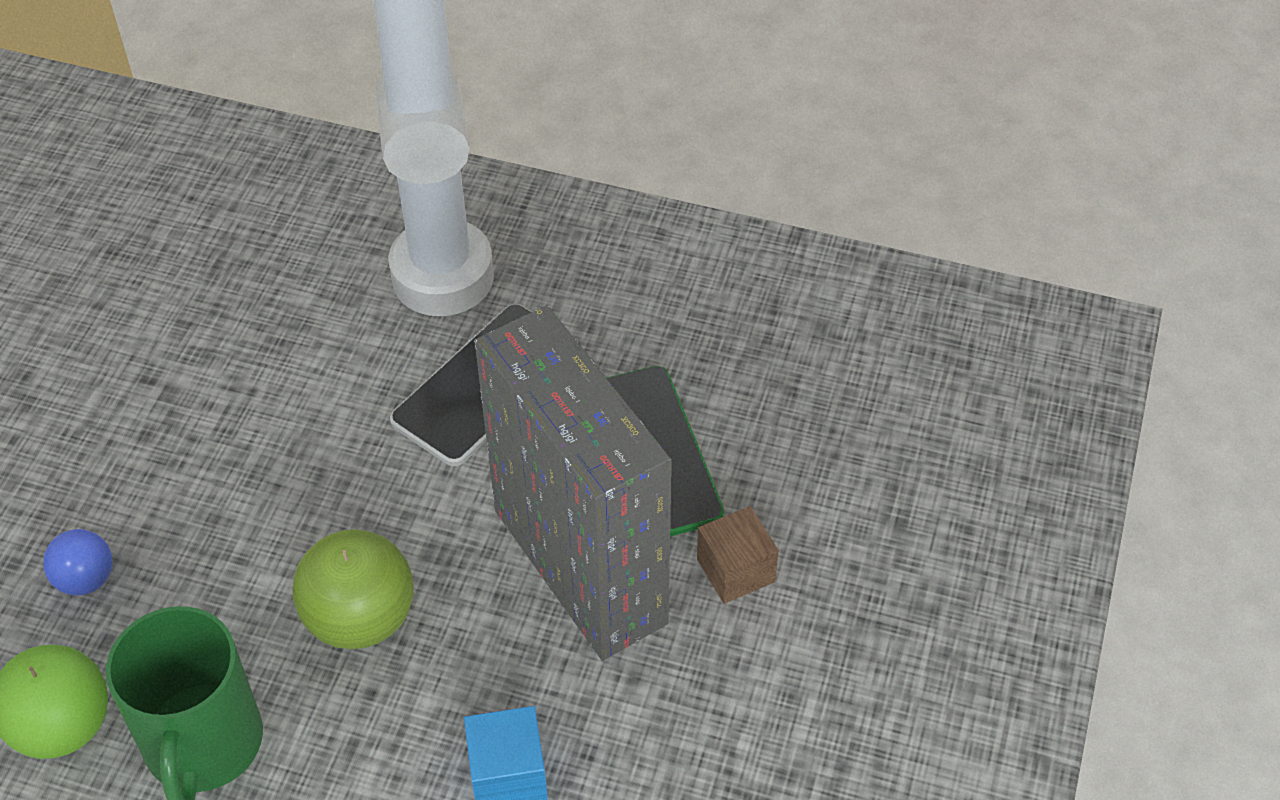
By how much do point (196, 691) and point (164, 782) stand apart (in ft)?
0.422

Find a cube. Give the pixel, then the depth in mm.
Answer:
(737, 554), 1268 mm

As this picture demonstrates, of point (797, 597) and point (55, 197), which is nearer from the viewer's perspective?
point (797, 597)

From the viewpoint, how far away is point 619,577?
1.192 metres

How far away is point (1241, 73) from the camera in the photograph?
2833mm

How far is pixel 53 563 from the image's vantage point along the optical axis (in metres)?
1.267

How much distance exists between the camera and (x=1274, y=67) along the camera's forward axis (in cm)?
284.1

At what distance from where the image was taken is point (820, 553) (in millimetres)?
1319

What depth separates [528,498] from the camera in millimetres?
1241

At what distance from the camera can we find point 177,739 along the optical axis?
1.134m

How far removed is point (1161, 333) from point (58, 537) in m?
1.689

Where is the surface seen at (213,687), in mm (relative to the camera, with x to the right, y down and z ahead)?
(-296, 199, 1249)

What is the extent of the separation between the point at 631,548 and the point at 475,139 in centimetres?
166.9

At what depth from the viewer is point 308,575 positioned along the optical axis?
122.7 cm

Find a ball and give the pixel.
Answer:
[77, 562]

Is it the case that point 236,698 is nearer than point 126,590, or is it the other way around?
point 236,698

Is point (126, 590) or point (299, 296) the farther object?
point (299, 296)

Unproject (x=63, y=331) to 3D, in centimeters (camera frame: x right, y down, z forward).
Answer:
(-46.4, -5.5, 144.9)

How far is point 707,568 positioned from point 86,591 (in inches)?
17.41
